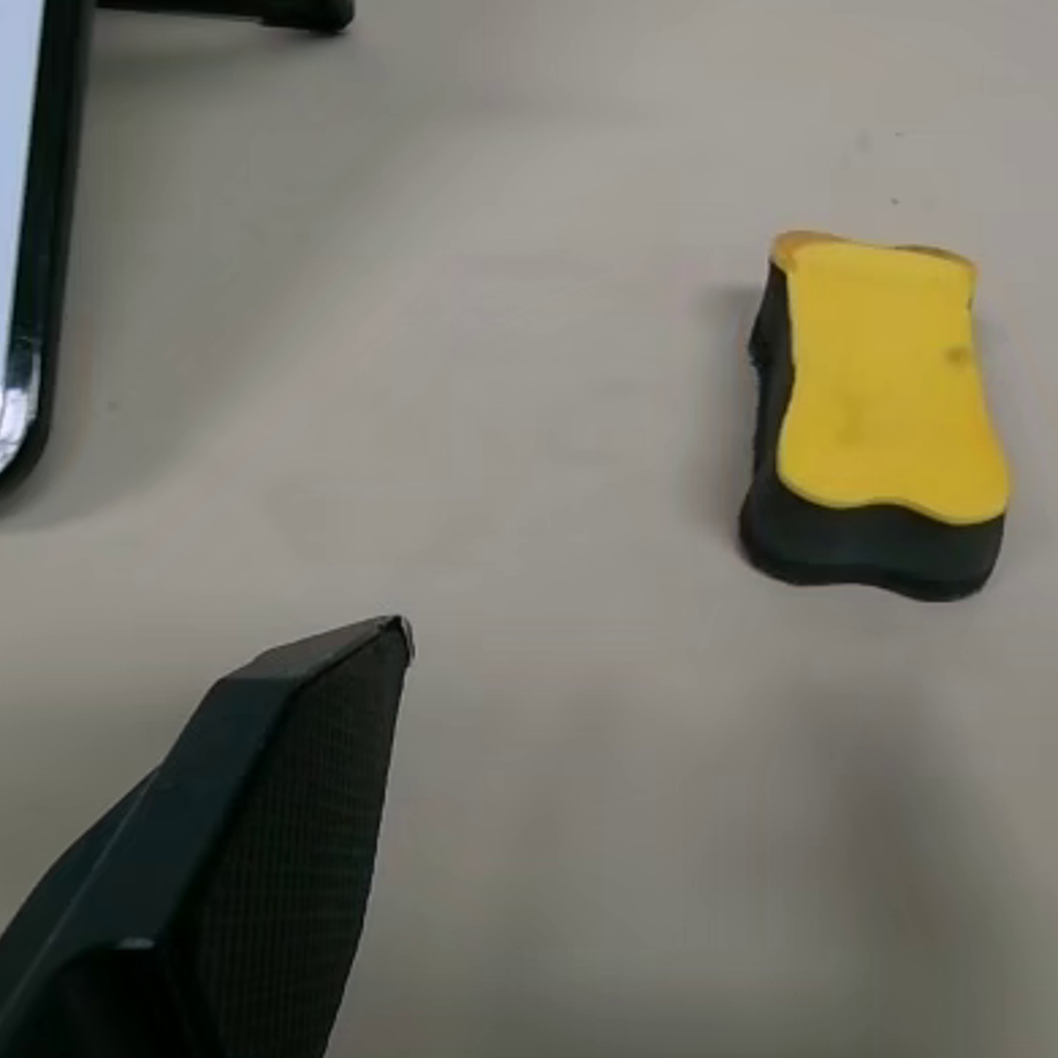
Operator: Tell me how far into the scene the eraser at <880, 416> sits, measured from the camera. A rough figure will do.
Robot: Approximately 17 cm.
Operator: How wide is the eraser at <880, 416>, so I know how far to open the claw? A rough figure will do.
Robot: Approximately 4 cm.
